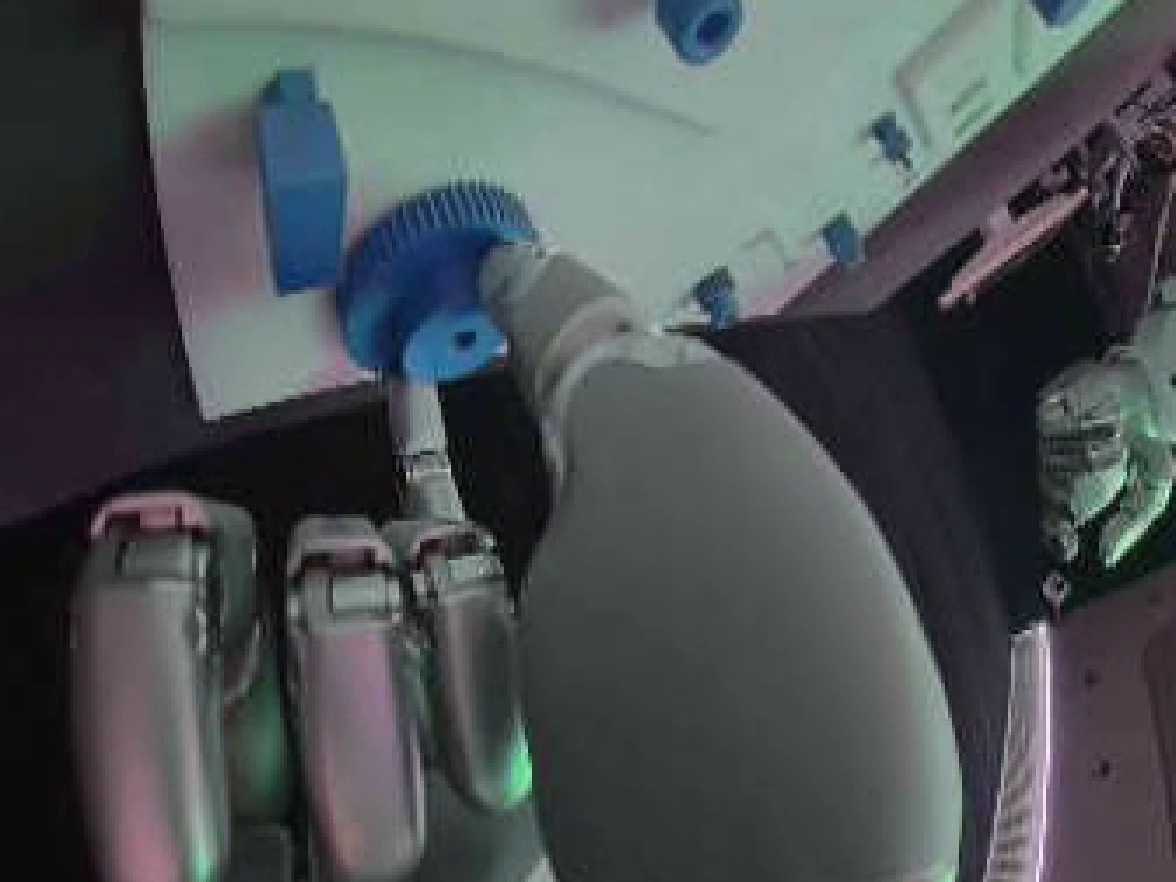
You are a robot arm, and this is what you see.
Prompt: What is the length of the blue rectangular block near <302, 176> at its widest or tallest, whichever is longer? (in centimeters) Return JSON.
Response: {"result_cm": 3.1}

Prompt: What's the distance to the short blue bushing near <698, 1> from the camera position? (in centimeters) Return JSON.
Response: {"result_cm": 5.7}

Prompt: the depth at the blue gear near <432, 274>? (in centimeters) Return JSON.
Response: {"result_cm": 11.3}

